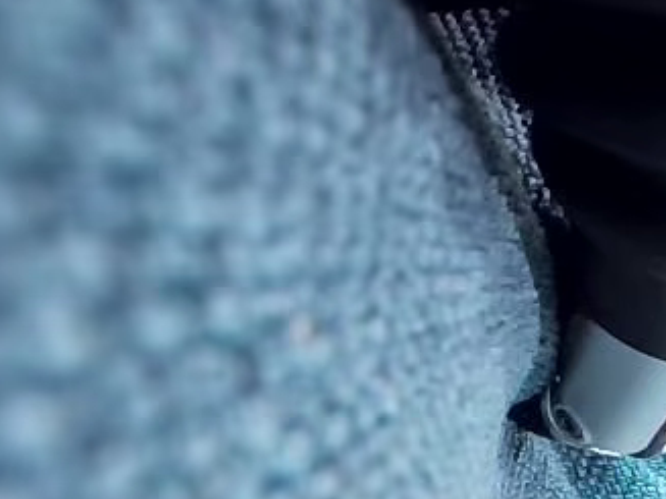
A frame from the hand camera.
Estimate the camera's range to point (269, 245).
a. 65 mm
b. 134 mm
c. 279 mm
a
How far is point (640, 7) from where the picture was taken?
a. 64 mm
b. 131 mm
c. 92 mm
a
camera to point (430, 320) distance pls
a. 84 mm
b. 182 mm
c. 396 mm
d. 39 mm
a
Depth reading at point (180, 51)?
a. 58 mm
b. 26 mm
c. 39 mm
a
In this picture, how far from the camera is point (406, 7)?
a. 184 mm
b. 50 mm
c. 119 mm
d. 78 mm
d
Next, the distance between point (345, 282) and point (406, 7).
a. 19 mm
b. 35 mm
b
